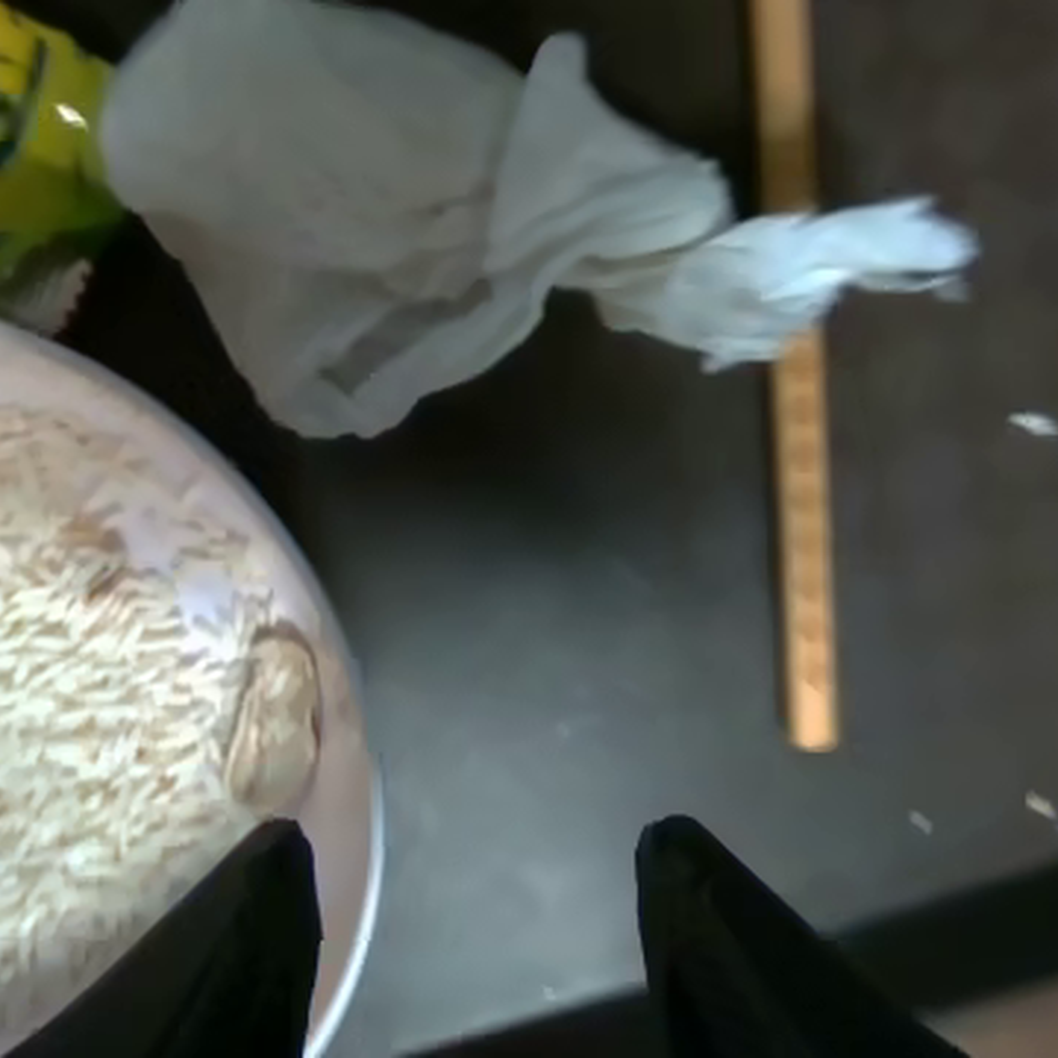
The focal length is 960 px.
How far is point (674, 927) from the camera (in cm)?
7.4
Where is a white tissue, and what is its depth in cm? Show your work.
Location: (380, 186)
Edge pixels: (145, 217), (938, 217)
Apparent span = 938 - 145 = 793 px
True span ≈ 10.4 cm
Depth = focal length * true span / apparent span = 960 * 10.4 / 793 = 12.6 cm
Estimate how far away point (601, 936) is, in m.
0.166
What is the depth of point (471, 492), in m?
0.152
